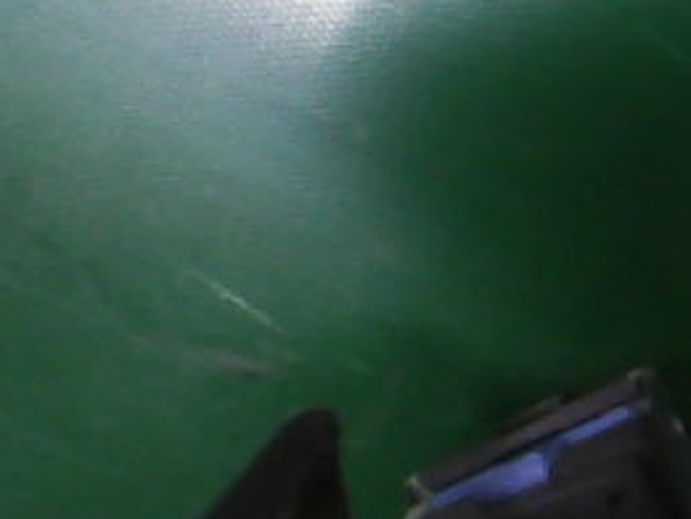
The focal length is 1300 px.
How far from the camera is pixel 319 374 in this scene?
16.5cm

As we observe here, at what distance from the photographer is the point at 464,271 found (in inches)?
6.35

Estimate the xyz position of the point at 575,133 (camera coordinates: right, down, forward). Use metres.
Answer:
(0.028, -0.015, 0.157)

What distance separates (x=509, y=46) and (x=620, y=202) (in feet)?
0.077

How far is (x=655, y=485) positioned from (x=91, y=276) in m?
0.083

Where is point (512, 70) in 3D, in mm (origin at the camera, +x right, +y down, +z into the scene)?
(20, -23, 156)

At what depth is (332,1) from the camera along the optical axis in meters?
0.157

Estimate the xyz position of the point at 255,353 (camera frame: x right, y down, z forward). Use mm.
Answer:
(-11, 11, 166)

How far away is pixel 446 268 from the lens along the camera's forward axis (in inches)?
6.36

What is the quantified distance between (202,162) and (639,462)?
2.90 inches

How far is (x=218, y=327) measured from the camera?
0.544 ft

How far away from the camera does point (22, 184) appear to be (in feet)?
0.544

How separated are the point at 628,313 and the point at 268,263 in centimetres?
4.5

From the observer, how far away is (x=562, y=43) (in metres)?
0.155

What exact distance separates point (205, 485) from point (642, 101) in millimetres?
72

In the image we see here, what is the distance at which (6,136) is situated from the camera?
16.5cm

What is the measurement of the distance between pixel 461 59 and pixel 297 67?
0.020 m

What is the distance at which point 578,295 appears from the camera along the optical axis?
0.524 ft
